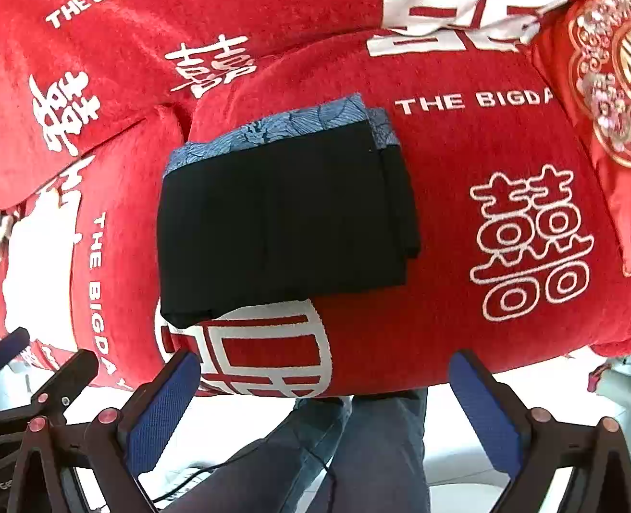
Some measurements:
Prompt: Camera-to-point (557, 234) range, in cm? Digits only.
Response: 26.4

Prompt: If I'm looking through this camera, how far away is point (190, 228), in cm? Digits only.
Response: 29.2

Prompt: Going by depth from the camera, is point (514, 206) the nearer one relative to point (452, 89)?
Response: yes

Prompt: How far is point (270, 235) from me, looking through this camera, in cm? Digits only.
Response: 26.9

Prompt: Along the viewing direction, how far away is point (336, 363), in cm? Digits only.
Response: 32.3

